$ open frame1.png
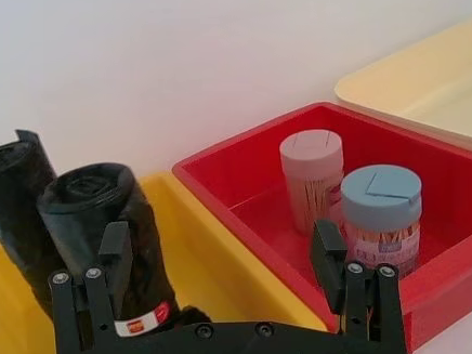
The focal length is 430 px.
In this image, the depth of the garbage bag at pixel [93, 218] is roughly 18.2 cm.
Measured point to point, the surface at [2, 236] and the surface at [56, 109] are 19.5 cm apart.
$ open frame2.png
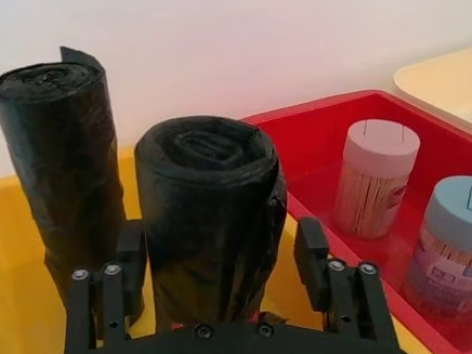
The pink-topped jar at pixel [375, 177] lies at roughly 34.6 cm from the camera.
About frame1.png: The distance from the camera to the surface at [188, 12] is 44.8 cm.
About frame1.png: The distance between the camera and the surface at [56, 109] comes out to 42.2 cm.
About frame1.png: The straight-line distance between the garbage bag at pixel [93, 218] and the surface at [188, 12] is 32.7 cm.
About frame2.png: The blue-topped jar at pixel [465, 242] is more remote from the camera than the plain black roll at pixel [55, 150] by 8.0 cm.
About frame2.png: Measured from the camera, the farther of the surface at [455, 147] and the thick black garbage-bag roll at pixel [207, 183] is the surface at [455, 147].
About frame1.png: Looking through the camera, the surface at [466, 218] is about 35.9 cm away.
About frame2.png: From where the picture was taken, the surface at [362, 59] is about 51.3 cm away.
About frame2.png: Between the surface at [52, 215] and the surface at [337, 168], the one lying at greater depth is the surface at [337, 168].
